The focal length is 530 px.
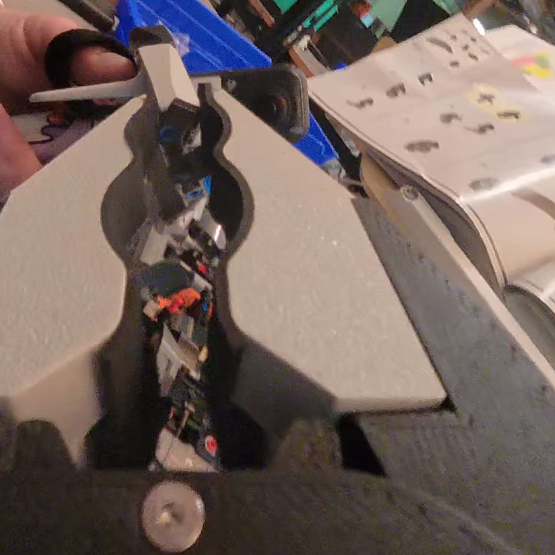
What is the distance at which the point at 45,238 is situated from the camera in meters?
0.081

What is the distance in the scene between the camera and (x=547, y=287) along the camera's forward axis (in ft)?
1.298

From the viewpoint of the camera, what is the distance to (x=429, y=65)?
1.734 feet

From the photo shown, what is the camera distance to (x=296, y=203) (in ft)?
0.313

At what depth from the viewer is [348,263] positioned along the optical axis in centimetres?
8.7

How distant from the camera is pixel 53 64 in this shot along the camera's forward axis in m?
0.206

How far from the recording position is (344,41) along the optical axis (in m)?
2.956
